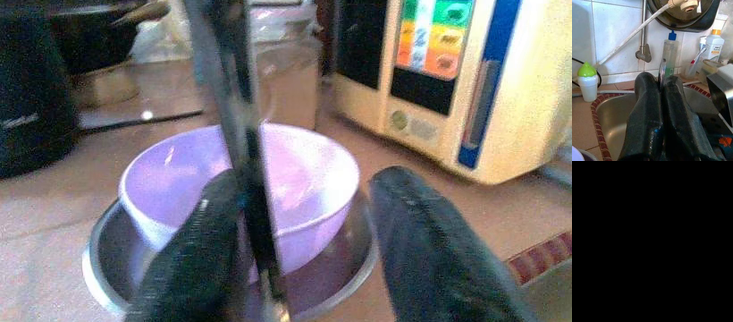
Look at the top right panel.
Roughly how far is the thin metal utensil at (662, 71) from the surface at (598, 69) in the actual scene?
0.432 m

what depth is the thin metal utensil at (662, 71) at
0.093 m

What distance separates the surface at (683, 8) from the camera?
0.354 m

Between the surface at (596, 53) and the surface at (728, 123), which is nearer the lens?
the surface at (728, 123)

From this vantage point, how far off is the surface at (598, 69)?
0.474 m

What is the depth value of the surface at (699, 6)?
0.371 m

